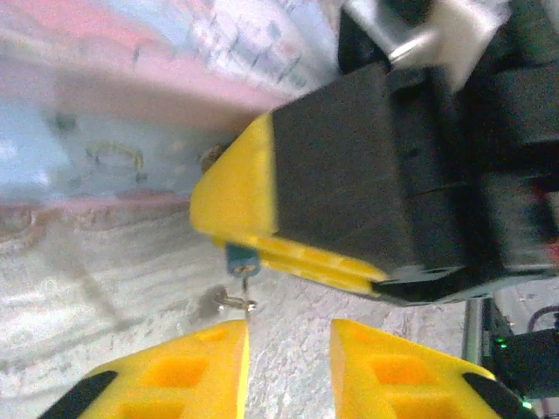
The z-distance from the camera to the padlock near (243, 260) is eleven centimetres.
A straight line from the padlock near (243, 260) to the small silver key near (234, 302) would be five centimetres long.
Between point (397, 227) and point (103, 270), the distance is ten centimetres.
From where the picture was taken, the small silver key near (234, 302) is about sixteen centimetres away.
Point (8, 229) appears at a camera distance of eleven centimetres.
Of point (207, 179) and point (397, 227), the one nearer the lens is point (397, 227).
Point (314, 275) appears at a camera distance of twelve centimetres.
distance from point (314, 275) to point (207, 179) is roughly five centimetres
